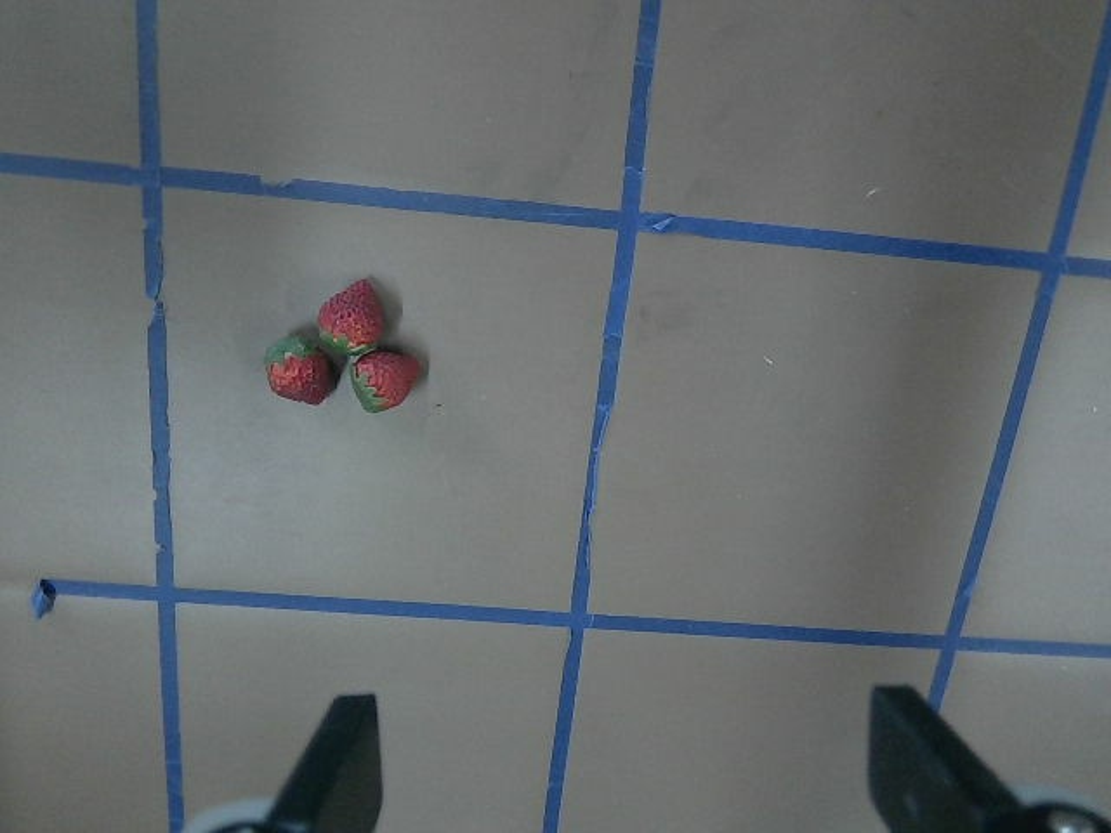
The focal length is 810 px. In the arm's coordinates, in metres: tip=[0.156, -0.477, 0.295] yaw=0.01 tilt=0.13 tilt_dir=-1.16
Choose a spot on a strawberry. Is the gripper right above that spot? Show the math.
Strawberry: pixel (299, 368)
Spot straight below the gripper: (556, 402)
Error right in the image ≈ -0.132 m
Error up in the image ≈ 0.027 m
Image right, in the arm's axes = (cos(yaw), sin(yaw)) = (cos(0.01), sin(0.01)) = (1.000, 0.010)
Image up, in the arm's axes = (-sin(yaw), cos(yaw)) = (-0.010, 1.000)
Move = error right * image right + error up * image up = -0.132 * (1.000, 0.010) + 0.027 * (-0.010, 1.000) = (-0.132, 0.026) m
Target = tip + move = (0.156, -0.477) + (-0.132, 0.026) = (0.024, -0.451) m
Length of the move = sqrt((-0.132)^2 + 0.026^2) = 0.135 m
Lined up (within 0.02 m)? 0.135 >= 0.02, so no
